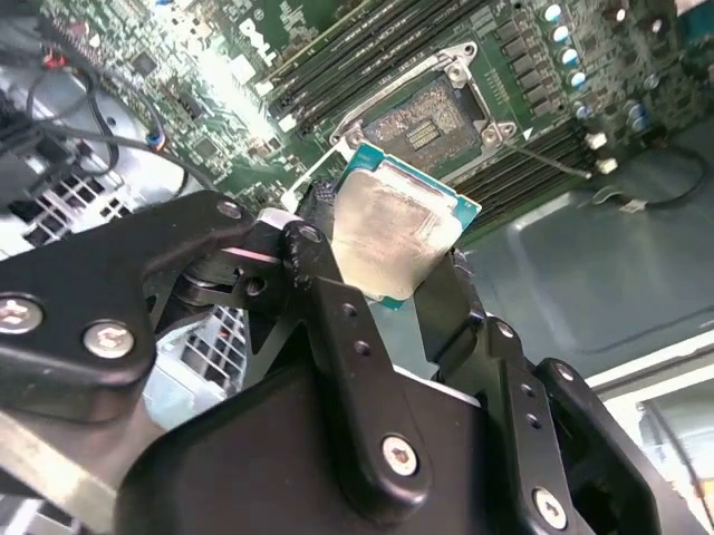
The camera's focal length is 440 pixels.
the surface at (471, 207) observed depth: 5.6 in.
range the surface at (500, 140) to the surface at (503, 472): 9.6 in.
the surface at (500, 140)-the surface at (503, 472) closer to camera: The surface at (503, 472).
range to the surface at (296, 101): 10.5 in.
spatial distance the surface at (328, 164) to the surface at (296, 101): 1.8 in.
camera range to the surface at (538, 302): 10.1 in.
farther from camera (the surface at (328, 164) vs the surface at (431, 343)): The surface at (328, 164).
